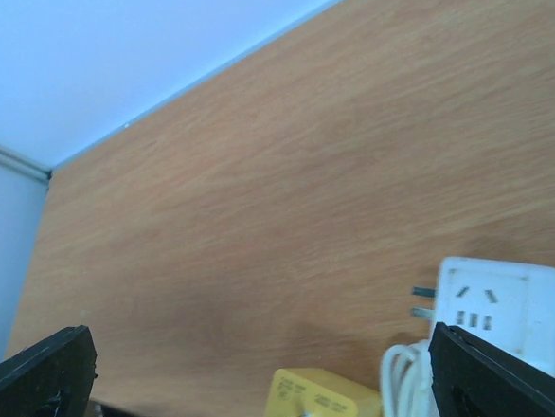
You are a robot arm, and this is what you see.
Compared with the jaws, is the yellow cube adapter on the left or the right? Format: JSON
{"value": "right"}

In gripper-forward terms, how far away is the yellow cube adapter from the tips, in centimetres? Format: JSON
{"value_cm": 7.9}

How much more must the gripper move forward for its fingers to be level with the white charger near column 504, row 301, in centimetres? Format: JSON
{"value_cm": 8.4}

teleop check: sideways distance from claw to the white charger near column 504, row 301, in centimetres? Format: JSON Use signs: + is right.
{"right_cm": 12.7}

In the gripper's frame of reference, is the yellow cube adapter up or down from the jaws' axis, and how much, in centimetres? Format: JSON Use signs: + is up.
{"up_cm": -13.0}

